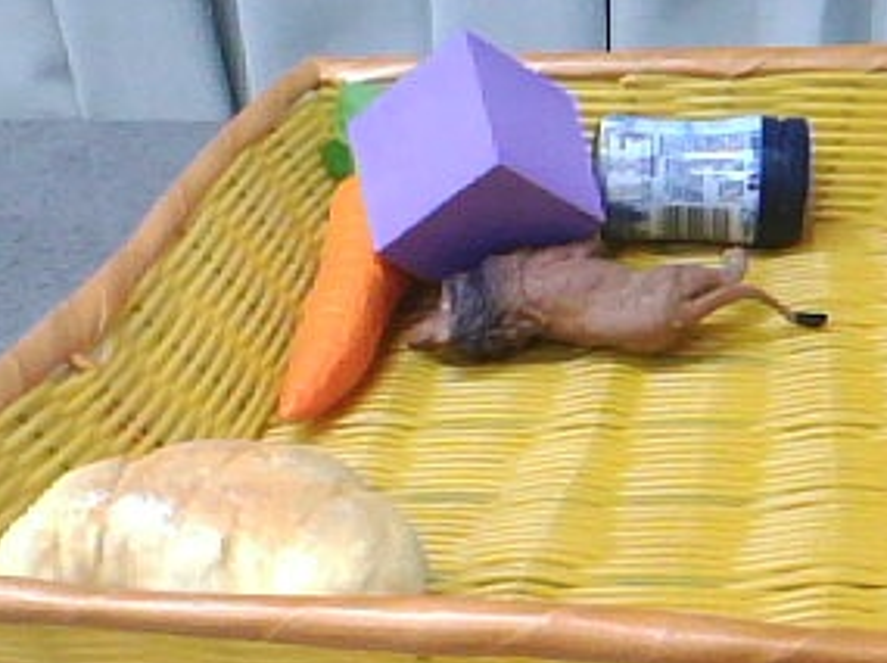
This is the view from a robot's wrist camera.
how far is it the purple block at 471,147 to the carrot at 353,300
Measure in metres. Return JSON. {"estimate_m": 0.063}
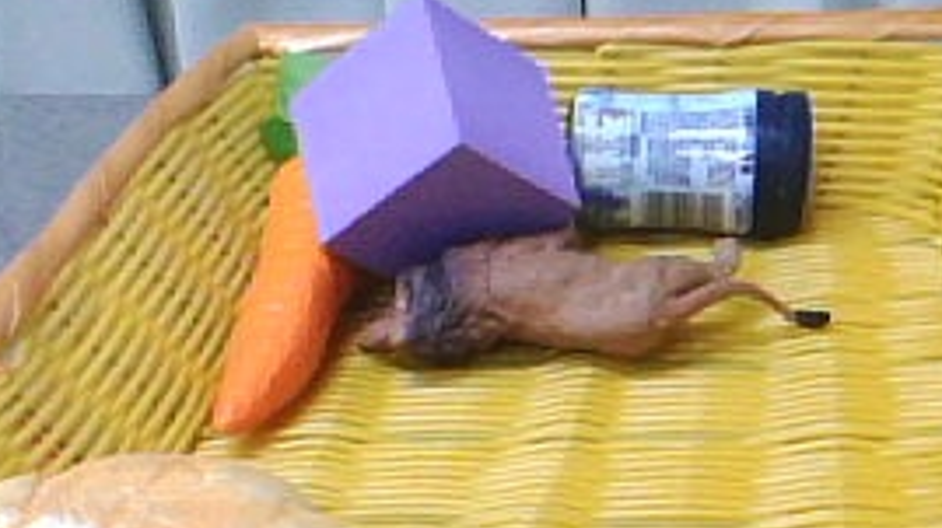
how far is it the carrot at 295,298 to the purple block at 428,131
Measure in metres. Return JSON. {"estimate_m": 0.062}
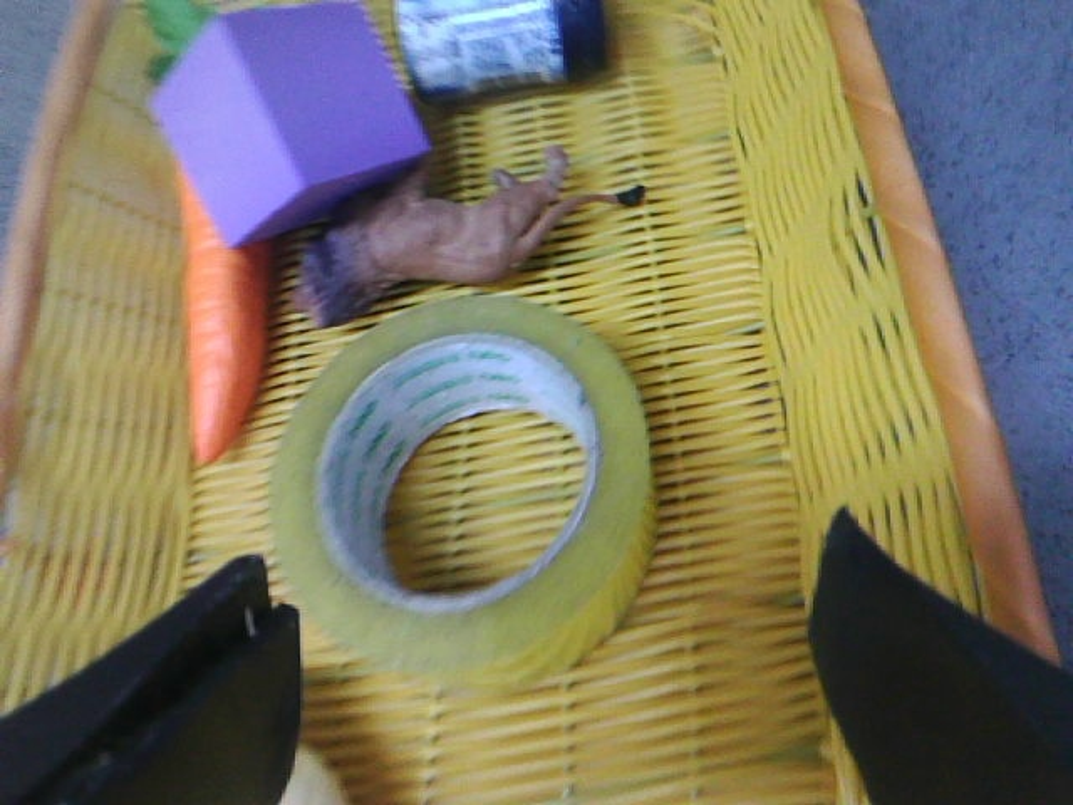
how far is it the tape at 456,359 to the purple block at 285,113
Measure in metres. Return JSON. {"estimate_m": 0.097}
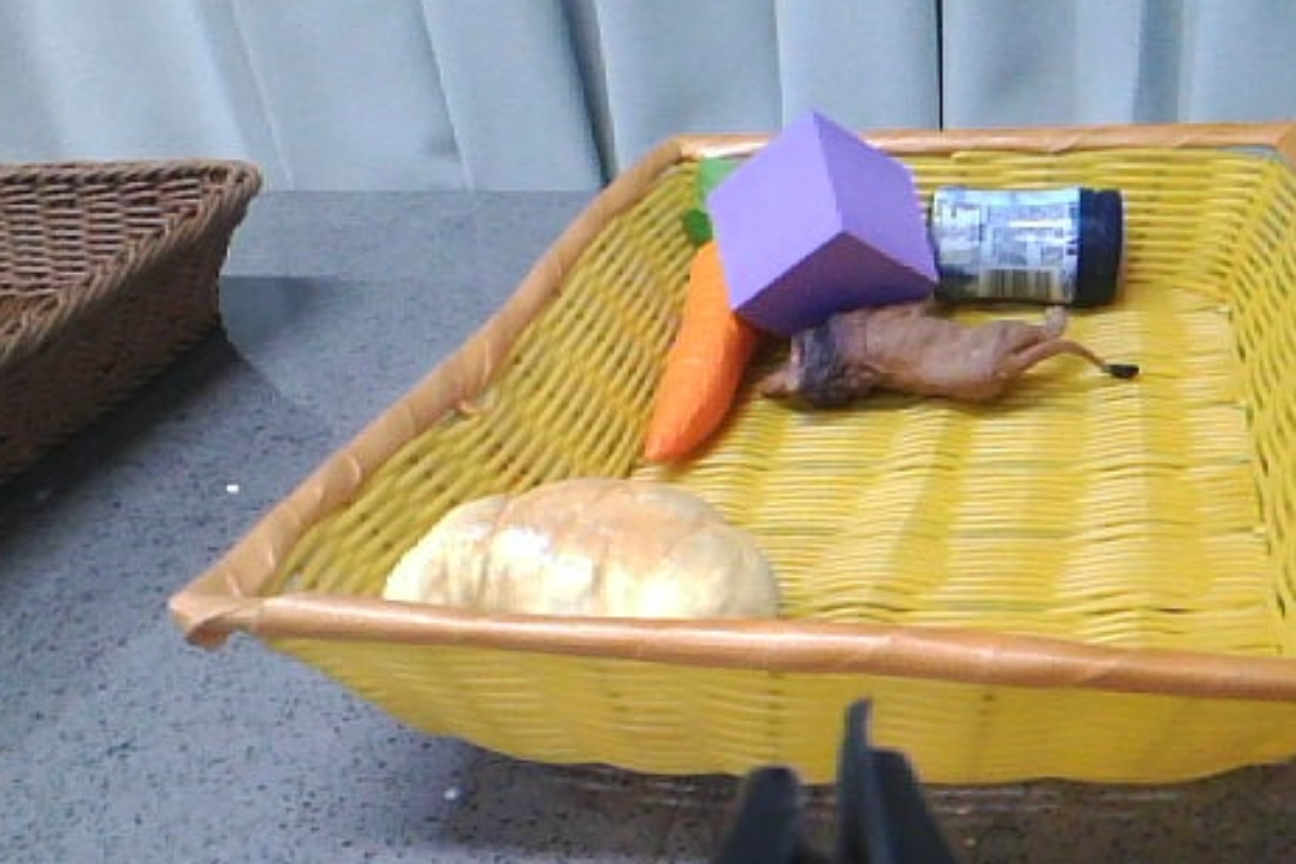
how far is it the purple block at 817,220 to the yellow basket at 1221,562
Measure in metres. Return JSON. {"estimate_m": 0.187}
